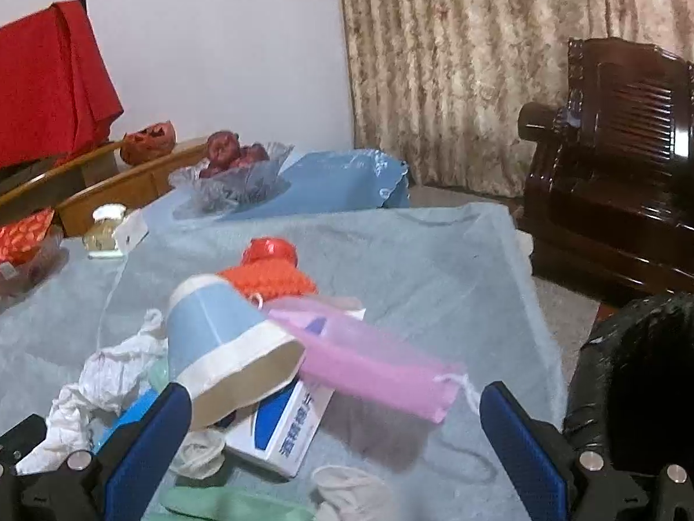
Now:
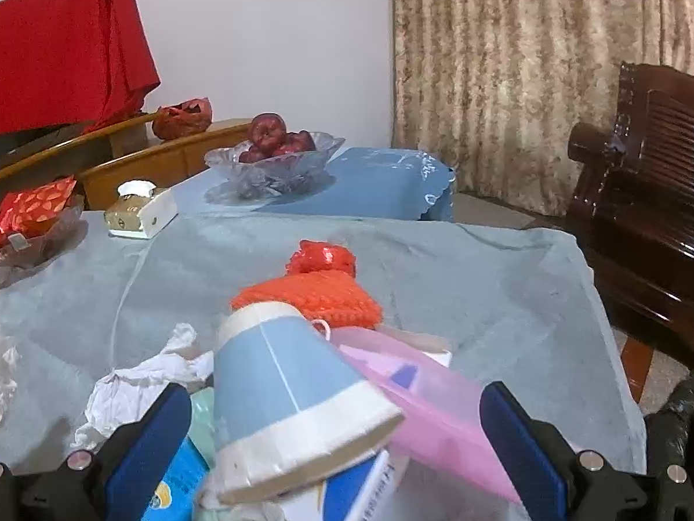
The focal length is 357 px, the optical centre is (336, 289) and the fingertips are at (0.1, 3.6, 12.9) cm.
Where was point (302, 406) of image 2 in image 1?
[224, 341]
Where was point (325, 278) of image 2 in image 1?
[266, 264]
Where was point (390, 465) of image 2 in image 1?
[308, 394]
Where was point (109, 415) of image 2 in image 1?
[98, 385]
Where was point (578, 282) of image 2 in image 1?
[499, 244]
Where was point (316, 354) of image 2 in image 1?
[237, 307]
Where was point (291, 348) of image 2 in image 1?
[217, 304]
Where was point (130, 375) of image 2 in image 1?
[113, 352]
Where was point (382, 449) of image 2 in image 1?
[297, 379]
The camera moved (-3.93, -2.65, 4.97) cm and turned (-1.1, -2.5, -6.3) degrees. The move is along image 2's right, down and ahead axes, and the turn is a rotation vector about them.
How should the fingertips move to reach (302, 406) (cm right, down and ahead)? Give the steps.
Same point in image 1: (224, 341)
Lens distortion: small
Corrected for the turn = (224, 341) rotated by (1.1, 2.5, 6.3) degrees = (237, 322)
Parallax in y = 322 - 406 = -84 px
Pixels from centre = 322 - 289 = 33 px
Depth = (focal length * move down - pixels from centre * move ahead) / parallax = (357 * (-2.65) - 33 * 4.97) / (-84) = (-946.05 - 164.01) / (-84) = -1110.06 / (-84) = 13.2 cm
Right of the camera: about -1.3 cm
Down from the camera: about 4.5 cm
From the fingertips = (right, down, depth) - fingertips = (-1.3, 4.5, 13.2) - (0.1, 3.6, 12.9) = (-1.4, 0.9, 0.3) cm
Would closing now pinch that exact spot? yes
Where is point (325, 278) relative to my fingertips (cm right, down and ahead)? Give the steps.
Same point in image 1: (266, 264)
Lens distortion: small
Corrected for the turn = (266, 264) rotated by (1.1, 2.5, 6.3) degrees = (285, 251)
Parallax in x = 285 - 325 = -40 px
Pixels from centre = 285 - 336 = -51 px
Depth = (focal length * move right - pixels from centre * move ahead) / parallax = (357 * (-3.93) - (-51) * 4.97) / (-40) = (-1403.01 - (-253.47)) / (-40) = -1149.54 / (-40) = 28.7 cm
Right of the camera = (x - centre x) * depth / focal length = (325 - 336) * 28.7 / 357 = -0.9 cm
Down from the camera = (y - centre y) * depth / focal length = (278 - 289) * 28.7 / 357 = -0.9 cm
From the fingertips = (right, down, depth) - fingertips = (-0.9, -0.9, 28.7) - (0.1, 3.6, 12.9) = (-1.0, -4.5, 15.8) cm
Would closing now pinch that exact spot? no
